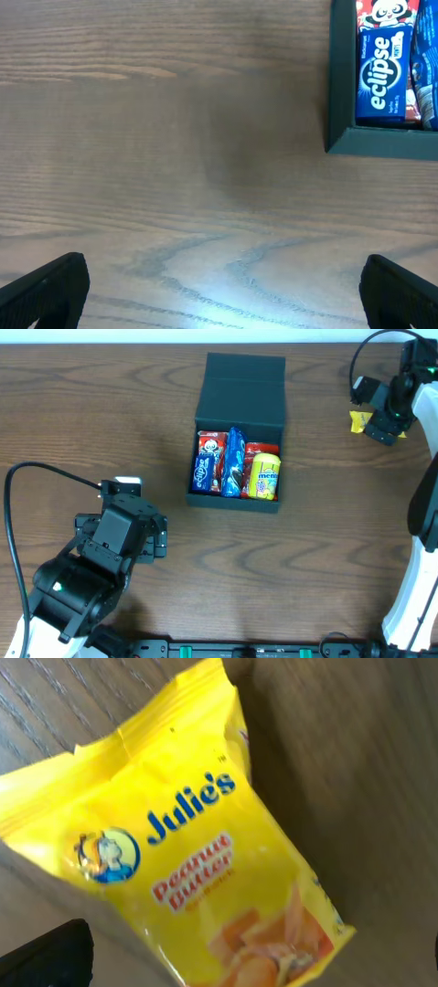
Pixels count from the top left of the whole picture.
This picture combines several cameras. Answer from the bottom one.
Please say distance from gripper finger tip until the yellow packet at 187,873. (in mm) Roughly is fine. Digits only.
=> 28
